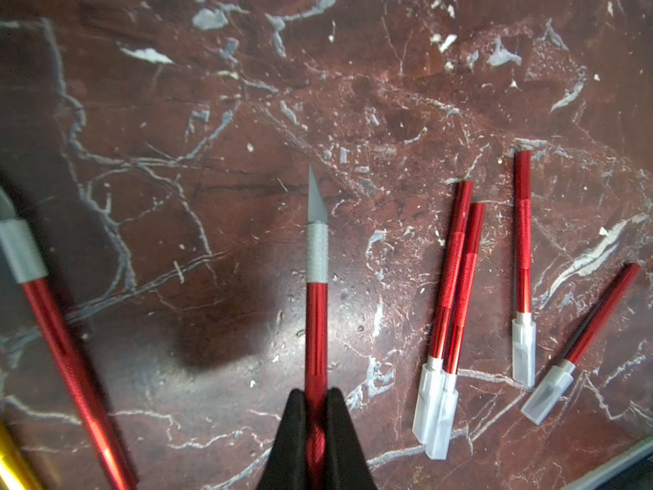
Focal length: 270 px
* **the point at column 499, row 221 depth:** 175 mm.
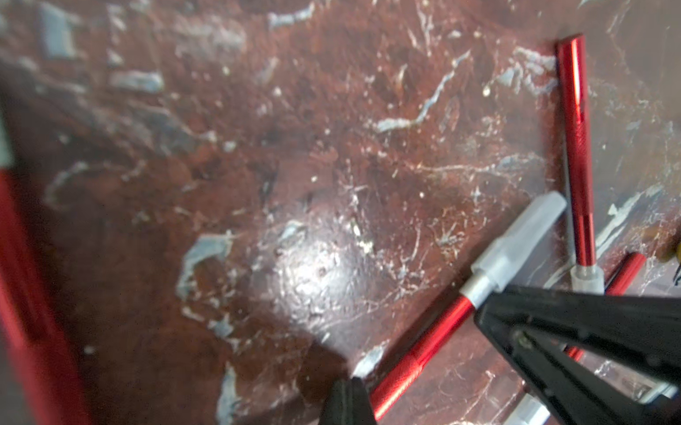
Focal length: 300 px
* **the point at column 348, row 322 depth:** 91 mm.
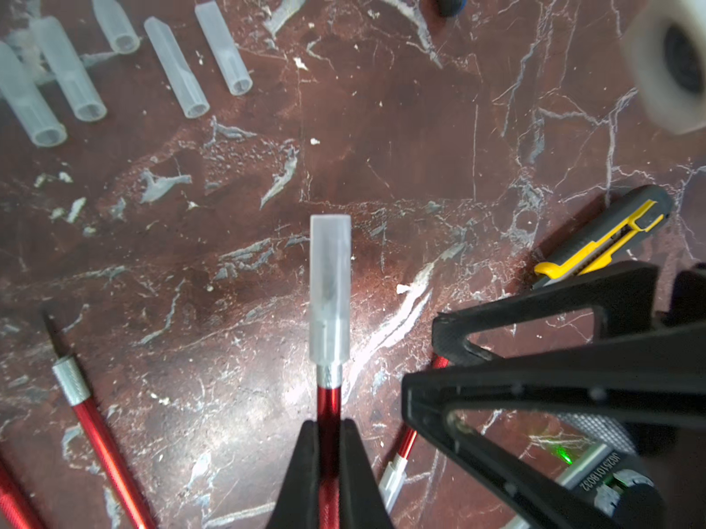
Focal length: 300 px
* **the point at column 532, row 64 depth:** 227 mm.
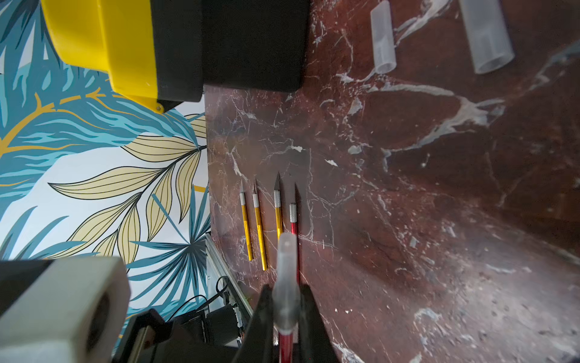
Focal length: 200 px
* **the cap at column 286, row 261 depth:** 92 mm.
